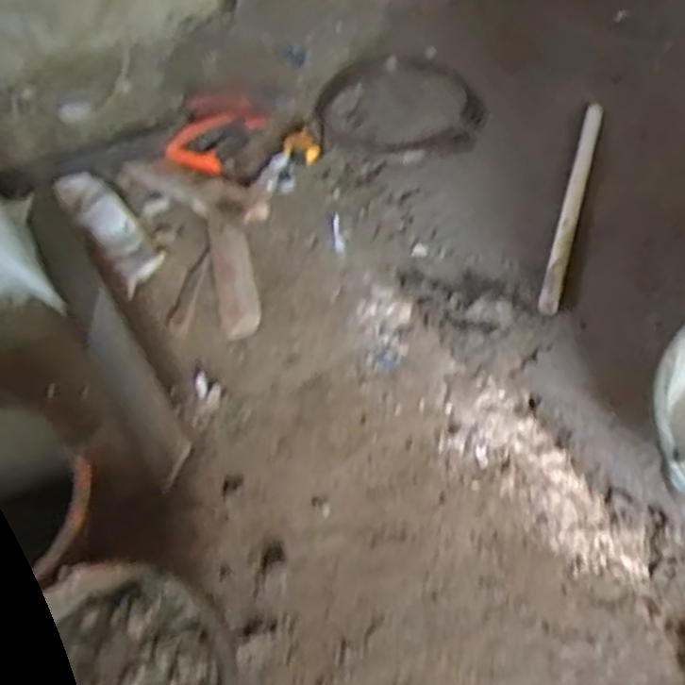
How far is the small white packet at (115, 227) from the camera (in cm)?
119.8
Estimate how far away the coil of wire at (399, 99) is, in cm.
139.6
